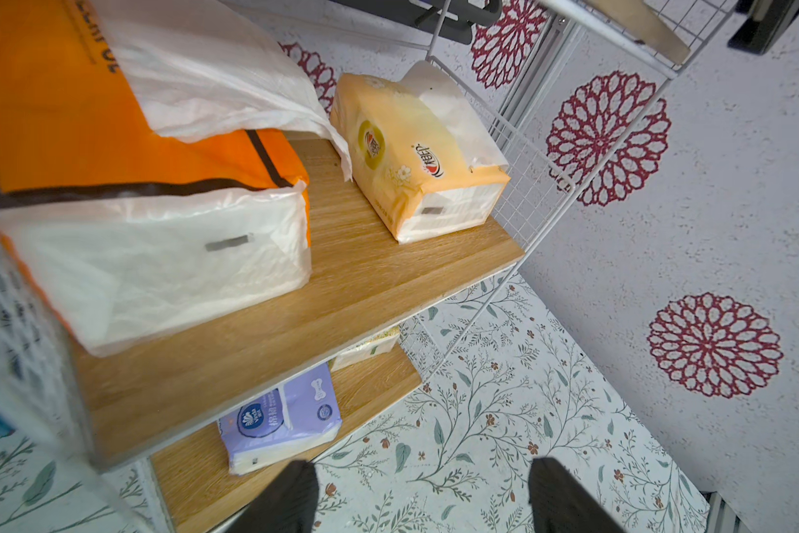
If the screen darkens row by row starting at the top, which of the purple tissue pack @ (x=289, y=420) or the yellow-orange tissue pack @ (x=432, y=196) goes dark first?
The yellow-orange tissue pack.
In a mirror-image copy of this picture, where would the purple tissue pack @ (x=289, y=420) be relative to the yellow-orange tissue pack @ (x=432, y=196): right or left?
Right.
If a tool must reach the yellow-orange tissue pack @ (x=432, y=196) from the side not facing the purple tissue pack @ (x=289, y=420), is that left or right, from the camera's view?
Right.
